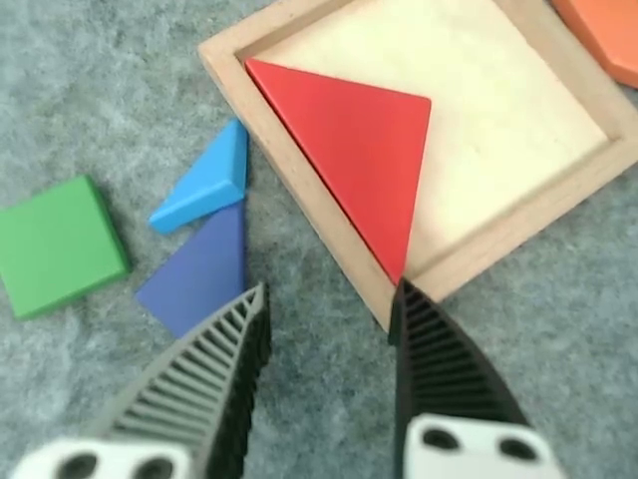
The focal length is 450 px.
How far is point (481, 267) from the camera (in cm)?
15.5
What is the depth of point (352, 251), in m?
0.151
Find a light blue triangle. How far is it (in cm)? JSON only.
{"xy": [204, 185], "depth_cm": 14.5}
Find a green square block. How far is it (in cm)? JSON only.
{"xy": [55, 245], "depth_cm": 14.4}
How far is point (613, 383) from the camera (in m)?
0.161
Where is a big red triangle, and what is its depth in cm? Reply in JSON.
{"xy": [358, 150], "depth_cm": 15.7}
